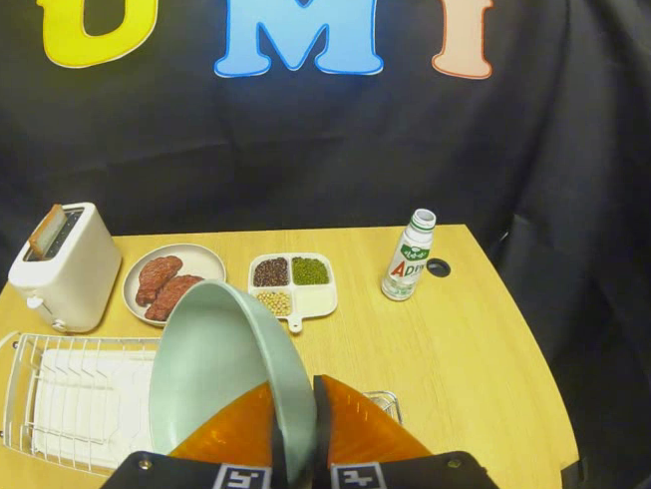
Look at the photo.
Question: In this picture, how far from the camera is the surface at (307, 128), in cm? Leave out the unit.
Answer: 64.7

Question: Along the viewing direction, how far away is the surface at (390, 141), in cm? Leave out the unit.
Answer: 69.9

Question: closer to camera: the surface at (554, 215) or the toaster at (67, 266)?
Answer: toaster at (67, 266)

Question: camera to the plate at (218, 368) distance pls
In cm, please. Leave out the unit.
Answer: 20.0

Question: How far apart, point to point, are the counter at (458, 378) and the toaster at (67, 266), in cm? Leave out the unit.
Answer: 63.5

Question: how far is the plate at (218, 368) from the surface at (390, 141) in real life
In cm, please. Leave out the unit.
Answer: 65.7

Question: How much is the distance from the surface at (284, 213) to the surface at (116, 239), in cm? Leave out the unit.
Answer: 41.1

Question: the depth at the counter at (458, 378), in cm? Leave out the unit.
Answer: 44.2

